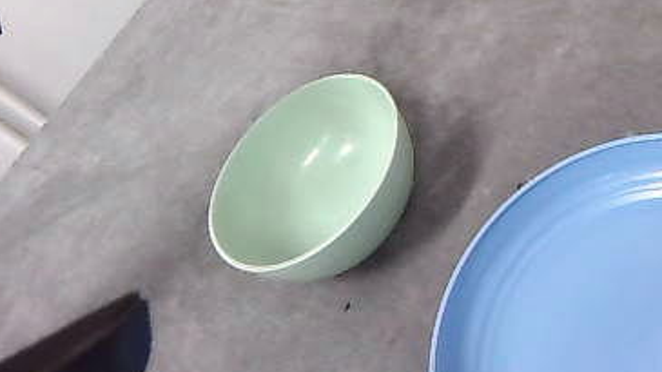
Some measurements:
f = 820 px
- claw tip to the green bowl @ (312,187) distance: 434 mm
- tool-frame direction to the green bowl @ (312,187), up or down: down
